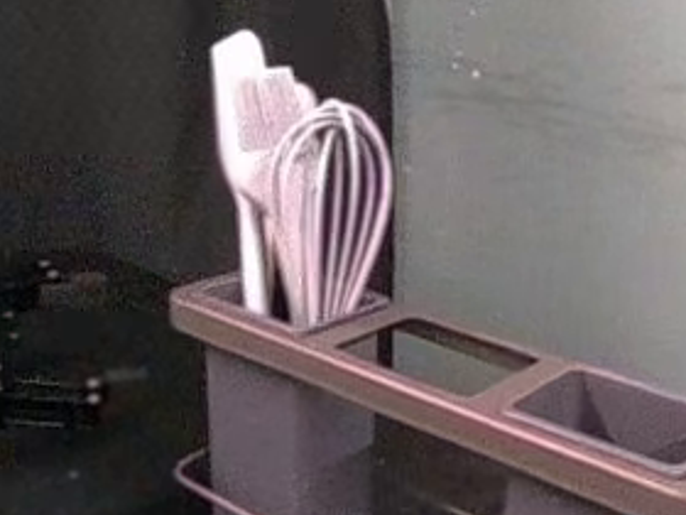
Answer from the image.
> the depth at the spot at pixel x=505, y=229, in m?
0.980 m
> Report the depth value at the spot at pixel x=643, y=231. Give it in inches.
34.1 in
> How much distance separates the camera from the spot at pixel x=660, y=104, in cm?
82.9 cm
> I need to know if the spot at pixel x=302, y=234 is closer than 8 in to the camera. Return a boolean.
False
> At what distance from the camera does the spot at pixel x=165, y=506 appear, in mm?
543 mm
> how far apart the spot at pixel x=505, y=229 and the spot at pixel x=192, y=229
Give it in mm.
326 mm
